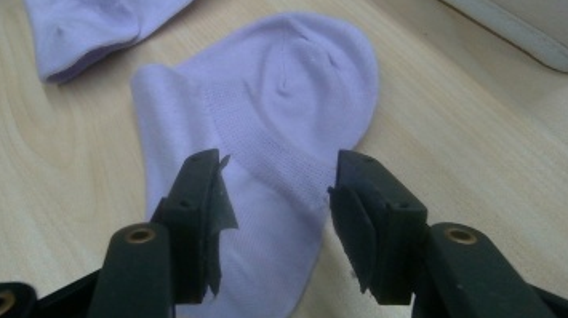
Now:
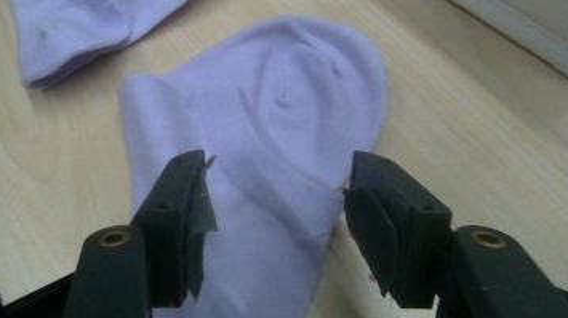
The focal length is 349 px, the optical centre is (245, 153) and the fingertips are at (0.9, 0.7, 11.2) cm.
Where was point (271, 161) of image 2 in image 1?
[274, 142]
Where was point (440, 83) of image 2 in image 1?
[429, 72]
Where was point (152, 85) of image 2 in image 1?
[164, 74]
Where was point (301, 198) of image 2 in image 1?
[302, 176]
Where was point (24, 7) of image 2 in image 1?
[39, 8]
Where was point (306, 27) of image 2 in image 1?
[304, 23]
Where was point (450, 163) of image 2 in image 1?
[439, 144]
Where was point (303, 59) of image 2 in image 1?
[301, 52]
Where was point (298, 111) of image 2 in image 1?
[298, 98]
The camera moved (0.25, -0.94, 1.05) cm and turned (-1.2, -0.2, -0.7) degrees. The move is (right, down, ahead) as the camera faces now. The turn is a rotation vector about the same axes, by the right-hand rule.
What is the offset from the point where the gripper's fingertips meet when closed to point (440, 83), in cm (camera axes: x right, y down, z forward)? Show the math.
Same point in image 1: (429, 72)
Lens distortion: small
Without the rotation = (429, 72) rotated by (1.2, 0.2, 0.7) degrees = (433, 66)
Shift in y = 66 - 83 = -17 px
Pixels from centre = 66 - 153 = -87 px
Depth = (focal length * move down - pixels from centre * move ahead) / shift = (349 * (-0.94) - (-87) * 1.05) / (-17) = (-328.06 - (-91.35)) / (-17) = -236.71 / (-17) = 13.9 cm
Right of the camera = (x - centre x) * depth / focal length = (440 - 245) * 13.9 / 349 = 7.8 cm
Down from the camera = (y - centre y) * depth / focal length = (83 - 153) * 13.9 / 349 = -2.8 cm
Offset = (right, down, depth) - fingertips = (7.8, -2.8, 13.9) - (0.9, 0.7, 11.2) = (6.9, -3.5, 2.7) cm
Between the fingers? no
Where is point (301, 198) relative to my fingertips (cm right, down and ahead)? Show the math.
Same point in image 1: (302, 176)
Lens distortion: small
Without the rotation = (302, 176) rotated by (1.2, 0.2, 0.7) degrees = (303, 169)
Shift in y = 169 - 198 = -29 px
Pixels from centre = 169 - 153 = 16 px
Depth = (focal length * move down - pixels from centre * move ahead) / shift = (349 * (-0.94) - 16 * 1.05) / (-29) = (-328.06 - 16.8) / (-29) = -344.86 / (-29) = 11.9 cm
Right of the camera = (x - centre x) * depth / focal length = (301 - 245) * 11.9 / 349 = 1.9 cm
Down from the camera = (y - centre y) * depth / focal length = (198 - 153) * 11.9 / 349 = 1.5 cm
Offset = (right, down, depth) - fingertips = (1.9, 1.5, 11.9) - (0.9, 0.7, 11.2) = (1.0, 0.8, 0.7) cm
Between the fingers? maybe
